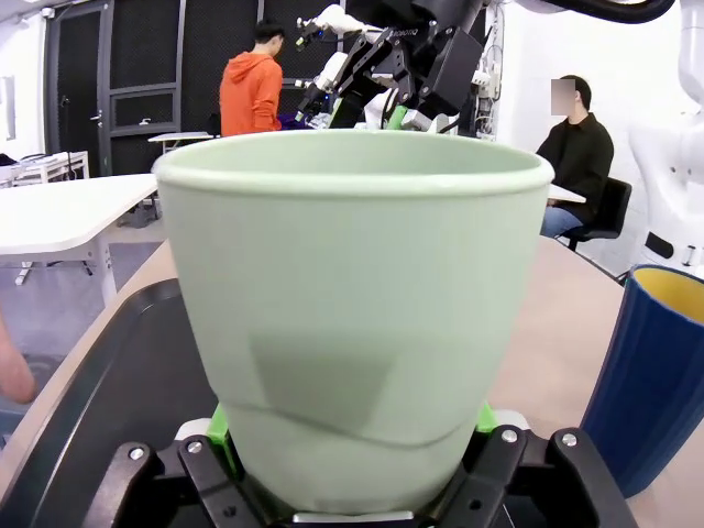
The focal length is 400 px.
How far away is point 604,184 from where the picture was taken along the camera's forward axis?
2135 mm

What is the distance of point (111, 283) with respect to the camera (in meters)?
0.82

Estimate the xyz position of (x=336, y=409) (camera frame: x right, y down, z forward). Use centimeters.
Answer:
(-0.3, 2.5, 7.0)

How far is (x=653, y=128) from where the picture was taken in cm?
47.0

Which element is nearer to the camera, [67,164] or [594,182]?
[594,182]

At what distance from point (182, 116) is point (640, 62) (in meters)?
4.46

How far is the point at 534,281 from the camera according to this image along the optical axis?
1.452 ft

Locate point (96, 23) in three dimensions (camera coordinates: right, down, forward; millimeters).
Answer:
(-2895, -2802, 3218)

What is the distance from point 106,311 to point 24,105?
5.03 meters

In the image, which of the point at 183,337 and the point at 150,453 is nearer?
the point at 150,453

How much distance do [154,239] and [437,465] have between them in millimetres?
3580

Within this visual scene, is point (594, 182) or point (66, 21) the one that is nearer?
point (594, 182)

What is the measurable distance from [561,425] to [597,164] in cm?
245.2

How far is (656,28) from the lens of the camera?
1939 millimetres

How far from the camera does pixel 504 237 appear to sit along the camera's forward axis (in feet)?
0.20

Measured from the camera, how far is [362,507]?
0.289 feet

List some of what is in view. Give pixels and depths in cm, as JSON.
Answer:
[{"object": "tumbler", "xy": [352, 309], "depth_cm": 5.9}]

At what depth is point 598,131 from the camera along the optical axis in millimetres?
2035
